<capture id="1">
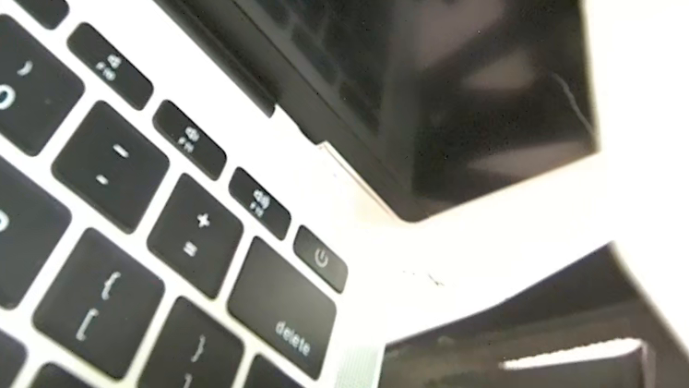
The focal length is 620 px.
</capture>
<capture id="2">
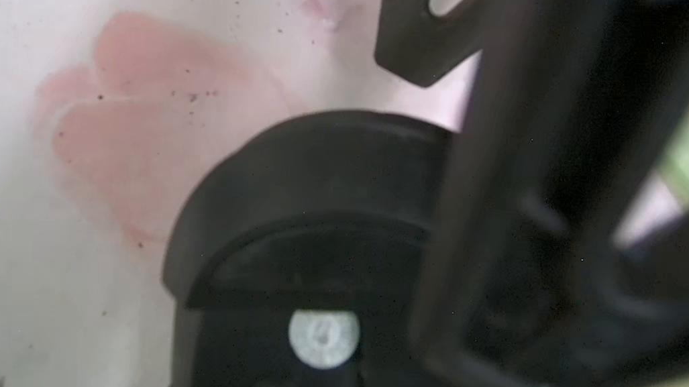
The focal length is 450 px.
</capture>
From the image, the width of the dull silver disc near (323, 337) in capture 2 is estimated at one centimetre.
